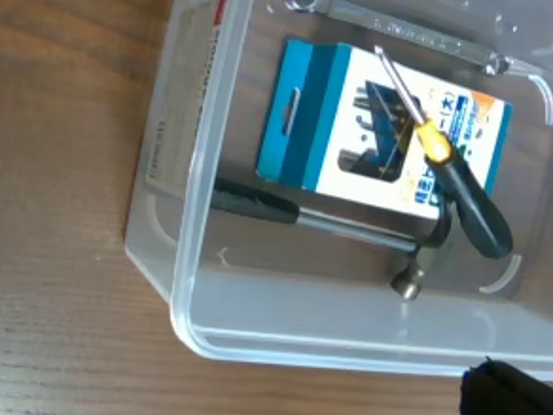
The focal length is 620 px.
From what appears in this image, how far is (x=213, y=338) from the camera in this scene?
0.230 metres

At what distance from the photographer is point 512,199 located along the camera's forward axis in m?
0.441

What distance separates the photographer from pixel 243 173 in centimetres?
32.8

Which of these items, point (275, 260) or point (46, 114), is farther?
point (275, 260)

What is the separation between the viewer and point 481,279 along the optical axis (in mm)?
436

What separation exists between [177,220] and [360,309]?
0.142m

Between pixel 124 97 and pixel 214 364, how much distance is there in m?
0.154

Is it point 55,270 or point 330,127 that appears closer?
point 55,270

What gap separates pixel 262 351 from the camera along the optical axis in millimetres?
237

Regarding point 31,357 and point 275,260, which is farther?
point 275,260

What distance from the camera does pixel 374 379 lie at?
1.321 feet

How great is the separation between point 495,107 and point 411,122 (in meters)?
0.062

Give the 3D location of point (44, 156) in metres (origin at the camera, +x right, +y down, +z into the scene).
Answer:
(-0.108, -0.024, 0.273)

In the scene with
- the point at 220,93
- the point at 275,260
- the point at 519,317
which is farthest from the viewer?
the point at 519,317

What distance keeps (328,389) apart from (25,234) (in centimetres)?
20.7

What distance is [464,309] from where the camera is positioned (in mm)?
397

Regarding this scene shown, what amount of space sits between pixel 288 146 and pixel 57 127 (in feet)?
0.390

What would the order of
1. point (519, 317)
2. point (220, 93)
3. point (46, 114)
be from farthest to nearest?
1. point (519, 317)
2. point (46, 114)
3. point (220, 93)

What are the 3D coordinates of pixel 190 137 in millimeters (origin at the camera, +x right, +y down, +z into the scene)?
(-31, -25, 218)

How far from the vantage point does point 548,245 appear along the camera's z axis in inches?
18.03

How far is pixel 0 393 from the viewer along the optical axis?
0.921 ft

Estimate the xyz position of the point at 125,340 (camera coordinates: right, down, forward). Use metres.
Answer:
(-0.077, 0.068, 0.310)

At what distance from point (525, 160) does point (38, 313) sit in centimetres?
32.9
